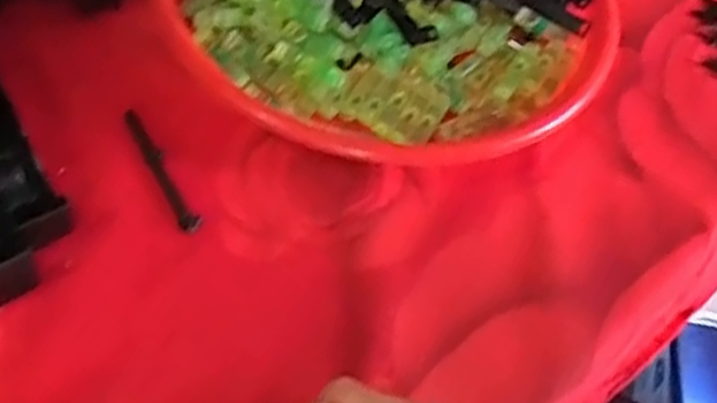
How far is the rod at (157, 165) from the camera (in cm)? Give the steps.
Edge pixels: (124, 115), (195, 230)
Physical size: about 6.6 cm
Apparent size = sqrt((195 - 124)^2 + (230 - 115)^2) = 135 px
Focal length: about 860 px
Depth = focal length * physical size / apparent size = 860 * 6.6 / 135 = 42.0 cm
